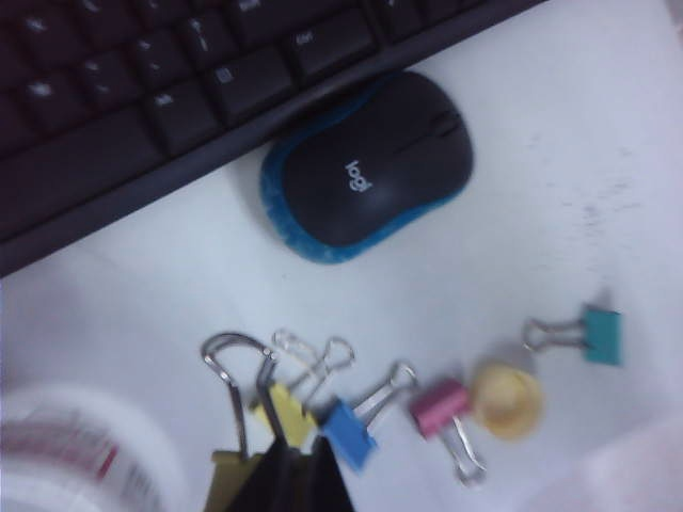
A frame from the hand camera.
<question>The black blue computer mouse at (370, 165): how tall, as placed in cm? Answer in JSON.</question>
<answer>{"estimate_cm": 3.8}</answer>
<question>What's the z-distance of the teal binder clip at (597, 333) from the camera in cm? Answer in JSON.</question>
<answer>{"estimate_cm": 23.7}</answer>
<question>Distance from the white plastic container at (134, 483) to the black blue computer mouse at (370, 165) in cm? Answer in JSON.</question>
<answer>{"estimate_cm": 14.1}</answer>
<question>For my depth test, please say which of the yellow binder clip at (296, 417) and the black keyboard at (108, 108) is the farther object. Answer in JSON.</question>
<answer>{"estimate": "yellow binder clip"}</answer>
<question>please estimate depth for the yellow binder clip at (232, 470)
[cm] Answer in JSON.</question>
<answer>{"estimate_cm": 9.3}</answer>
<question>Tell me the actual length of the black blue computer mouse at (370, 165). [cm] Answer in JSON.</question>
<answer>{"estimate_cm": 8.9}</answer>
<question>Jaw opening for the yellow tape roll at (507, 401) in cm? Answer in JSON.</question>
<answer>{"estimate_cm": 3.6}</answer>
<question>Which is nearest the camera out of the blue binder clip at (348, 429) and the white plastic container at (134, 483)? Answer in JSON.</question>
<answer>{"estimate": "white plastic container"}</answer>
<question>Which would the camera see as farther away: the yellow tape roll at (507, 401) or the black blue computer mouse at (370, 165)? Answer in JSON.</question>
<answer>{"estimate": "yellow tape roll"}</answer>
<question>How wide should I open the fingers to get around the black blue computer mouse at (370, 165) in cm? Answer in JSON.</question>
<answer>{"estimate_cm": 5.2}</answer>
